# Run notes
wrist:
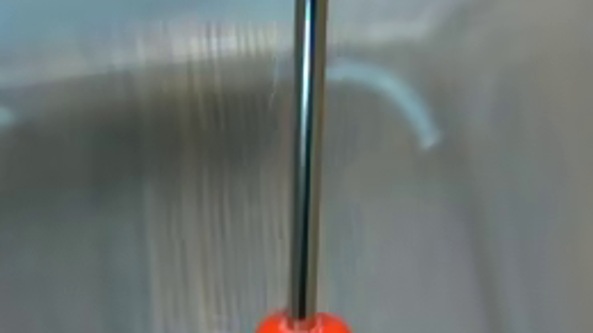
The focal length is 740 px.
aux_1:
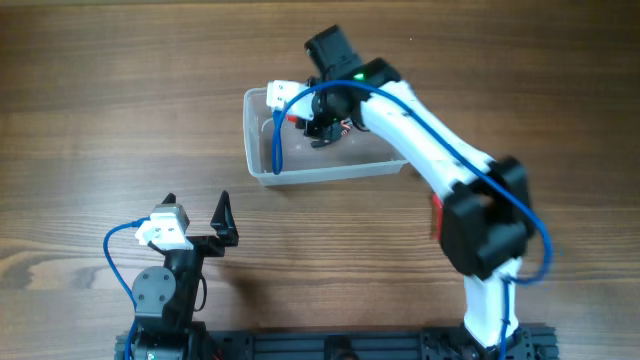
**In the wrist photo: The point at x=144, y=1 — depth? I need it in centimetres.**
21.1 cm

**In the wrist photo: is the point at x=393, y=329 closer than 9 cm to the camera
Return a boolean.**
false

